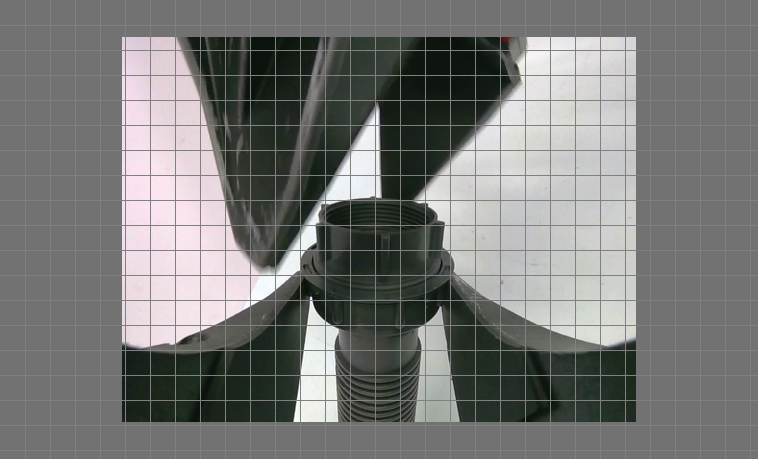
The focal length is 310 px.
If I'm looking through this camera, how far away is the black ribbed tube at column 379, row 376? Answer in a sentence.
The distance from the camera to the black ribbed tube at column 379, row 376 is 14.2 cm.
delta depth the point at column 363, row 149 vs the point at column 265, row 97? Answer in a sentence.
With the point at column 265, row 97 set to zero depth, the point at column 363, row 149 sits at 49.8 cm.
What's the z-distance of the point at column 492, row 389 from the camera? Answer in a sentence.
The estimated depth of the point at column 492, row 389 from the camera is 7.9 cm.
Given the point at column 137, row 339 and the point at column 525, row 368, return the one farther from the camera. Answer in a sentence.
Looking at the point at column 137, row 339 and the point at column 525, row 368, the one further back is the point at column 137, row 339.
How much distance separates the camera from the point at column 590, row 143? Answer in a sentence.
The point at column 590, row 143 appears at a camera distance of 32.8 cm.
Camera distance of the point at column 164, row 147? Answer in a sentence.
From where the picture was taken, the point at column 164, row 147 is about 46.9 cm away.
